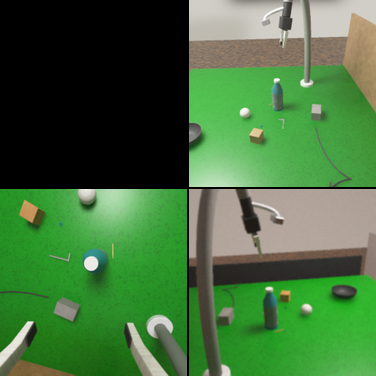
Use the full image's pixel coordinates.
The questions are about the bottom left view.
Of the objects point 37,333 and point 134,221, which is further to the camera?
point 37,333

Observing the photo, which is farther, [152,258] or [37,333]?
[37,333]

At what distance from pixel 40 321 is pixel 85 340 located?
8.36 inches

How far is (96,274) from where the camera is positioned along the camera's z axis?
48.0cm

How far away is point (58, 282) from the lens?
1.668ft

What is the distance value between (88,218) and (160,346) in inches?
21.86

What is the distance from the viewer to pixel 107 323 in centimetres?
52.4

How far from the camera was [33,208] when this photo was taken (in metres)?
0.41

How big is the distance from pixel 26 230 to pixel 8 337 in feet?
1.61

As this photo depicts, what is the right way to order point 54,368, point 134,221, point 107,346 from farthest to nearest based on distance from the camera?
point 54,368 → point 107,346 → point 134,221

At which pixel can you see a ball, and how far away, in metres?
(87, 195), 0.374 metres

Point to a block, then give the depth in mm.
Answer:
[66,309], 473 mm

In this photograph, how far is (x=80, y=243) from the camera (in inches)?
18.13

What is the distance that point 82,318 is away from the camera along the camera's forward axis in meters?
0.53

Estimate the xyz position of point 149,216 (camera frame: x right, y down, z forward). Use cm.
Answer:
(17.8, -20.8, 41.1)

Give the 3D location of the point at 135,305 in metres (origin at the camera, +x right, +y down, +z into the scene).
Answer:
(0.157, 0.085, 0.489)

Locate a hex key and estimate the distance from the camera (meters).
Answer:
(61, 258), 0.475 meters

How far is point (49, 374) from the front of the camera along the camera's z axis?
1.940ft

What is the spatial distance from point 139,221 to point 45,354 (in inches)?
26.50

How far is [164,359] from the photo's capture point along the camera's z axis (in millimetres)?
529

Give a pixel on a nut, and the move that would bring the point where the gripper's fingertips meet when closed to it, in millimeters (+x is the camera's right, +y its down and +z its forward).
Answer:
(59, 223), offset (-104, -244, 333)

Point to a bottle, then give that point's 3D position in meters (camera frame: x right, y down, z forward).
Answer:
(94, 262), at (0.001, -0.044, 0.276)

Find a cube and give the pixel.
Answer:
[32, 213]
